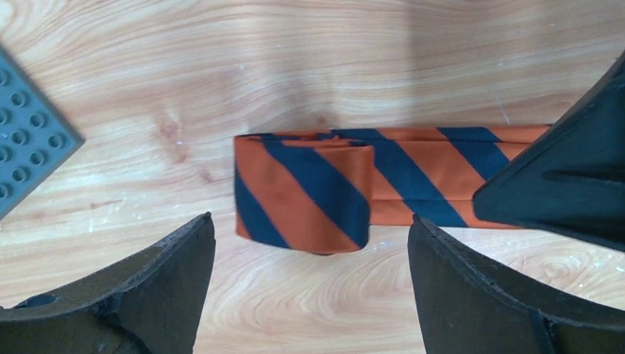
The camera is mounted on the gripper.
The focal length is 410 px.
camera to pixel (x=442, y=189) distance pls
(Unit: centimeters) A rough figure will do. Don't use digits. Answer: twenty-four centimetres
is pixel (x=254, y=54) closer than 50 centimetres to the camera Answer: yep
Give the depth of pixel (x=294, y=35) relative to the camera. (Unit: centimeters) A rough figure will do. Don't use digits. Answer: twenty-four centimetres
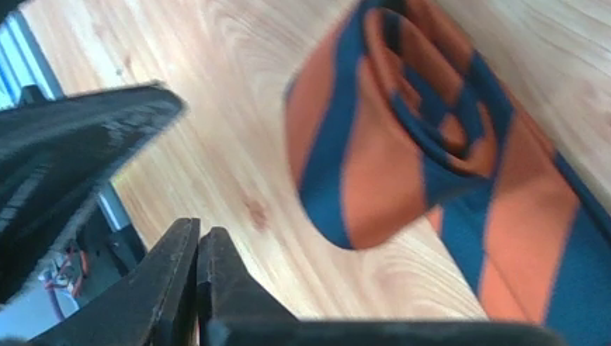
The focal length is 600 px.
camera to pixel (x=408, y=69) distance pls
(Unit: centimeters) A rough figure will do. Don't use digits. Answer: twenty centimetres
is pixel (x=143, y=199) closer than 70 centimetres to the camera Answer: yep
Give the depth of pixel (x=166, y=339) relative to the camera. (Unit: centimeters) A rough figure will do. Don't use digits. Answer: eight centimetres
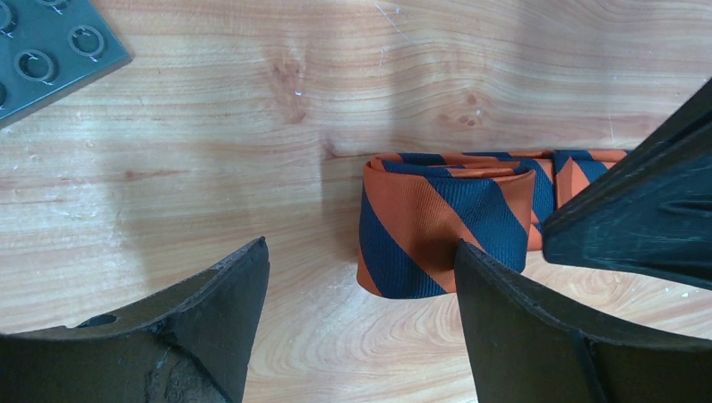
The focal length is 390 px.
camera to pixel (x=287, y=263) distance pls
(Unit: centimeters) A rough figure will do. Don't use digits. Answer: seventeen centimetres
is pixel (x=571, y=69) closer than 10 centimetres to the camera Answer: nope
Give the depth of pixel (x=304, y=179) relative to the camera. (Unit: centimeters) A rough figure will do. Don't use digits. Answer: seventeen centimetres
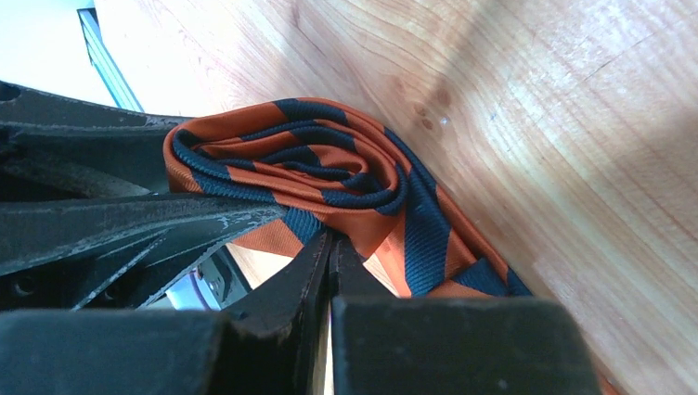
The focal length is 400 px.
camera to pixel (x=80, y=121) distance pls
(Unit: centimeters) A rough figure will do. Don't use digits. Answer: twelve centimetres
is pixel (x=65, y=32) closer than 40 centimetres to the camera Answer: nope
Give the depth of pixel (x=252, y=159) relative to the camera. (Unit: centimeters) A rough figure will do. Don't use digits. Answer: thirteen centimetres
